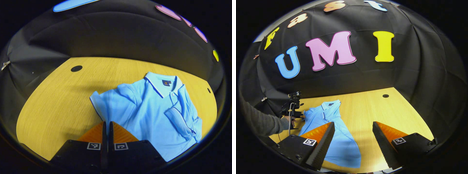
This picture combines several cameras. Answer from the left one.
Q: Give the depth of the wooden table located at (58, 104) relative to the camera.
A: 0.167 m
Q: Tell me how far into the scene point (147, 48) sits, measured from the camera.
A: 0.266 m
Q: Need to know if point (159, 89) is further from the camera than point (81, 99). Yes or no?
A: yes
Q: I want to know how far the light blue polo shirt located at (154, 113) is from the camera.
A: 0.163 m
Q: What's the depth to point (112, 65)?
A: 0.306 m
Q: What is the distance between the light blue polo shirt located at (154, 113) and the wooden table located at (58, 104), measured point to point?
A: 0.258 m
